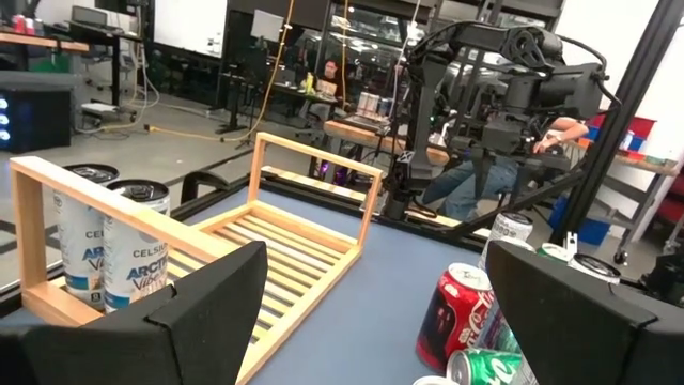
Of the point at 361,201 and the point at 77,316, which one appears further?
the point at 361,201

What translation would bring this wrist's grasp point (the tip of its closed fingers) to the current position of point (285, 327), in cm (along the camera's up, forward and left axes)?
(-13.8, 29.9, 8.1)

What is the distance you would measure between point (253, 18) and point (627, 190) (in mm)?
3767

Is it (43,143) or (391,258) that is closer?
(391,258)

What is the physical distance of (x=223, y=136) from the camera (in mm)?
3842

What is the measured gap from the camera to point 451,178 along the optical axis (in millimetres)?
2156

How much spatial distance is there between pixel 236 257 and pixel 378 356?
390mm

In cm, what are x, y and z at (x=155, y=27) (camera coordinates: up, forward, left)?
(153.3, 313.0, 173.6)

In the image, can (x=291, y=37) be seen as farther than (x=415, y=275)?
Yes

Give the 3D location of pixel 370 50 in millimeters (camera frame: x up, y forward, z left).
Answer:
(1462, 3496, -250)

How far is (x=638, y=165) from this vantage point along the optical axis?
2.73m

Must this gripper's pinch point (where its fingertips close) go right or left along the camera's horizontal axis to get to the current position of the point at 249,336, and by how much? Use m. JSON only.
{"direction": "left", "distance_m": 0.036}

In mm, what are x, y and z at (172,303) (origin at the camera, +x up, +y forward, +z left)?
(-21, 66, 33)

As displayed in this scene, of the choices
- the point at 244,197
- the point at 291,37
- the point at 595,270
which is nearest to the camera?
the point at 595,270

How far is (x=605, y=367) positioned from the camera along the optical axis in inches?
2.53

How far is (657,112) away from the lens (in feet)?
9.87

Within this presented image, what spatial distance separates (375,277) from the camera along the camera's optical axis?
0.59 m

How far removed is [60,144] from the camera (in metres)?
2.71

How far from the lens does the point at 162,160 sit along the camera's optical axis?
2.89 m

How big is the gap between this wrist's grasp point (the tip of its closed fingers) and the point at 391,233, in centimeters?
67.5

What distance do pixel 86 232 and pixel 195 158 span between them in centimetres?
300.8

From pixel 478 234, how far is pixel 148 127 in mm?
3548

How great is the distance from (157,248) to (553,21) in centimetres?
391.3

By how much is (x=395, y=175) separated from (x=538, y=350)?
0.71m

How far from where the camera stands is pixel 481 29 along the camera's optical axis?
0.62 meters

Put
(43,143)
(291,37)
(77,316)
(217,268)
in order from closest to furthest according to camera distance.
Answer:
(217,268) → (77,316) → (43,143) → (291,37)

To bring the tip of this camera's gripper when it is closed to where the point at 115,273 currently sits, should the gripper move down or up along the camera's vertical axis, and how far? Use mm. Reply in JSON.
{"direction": "down", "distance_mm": 56}
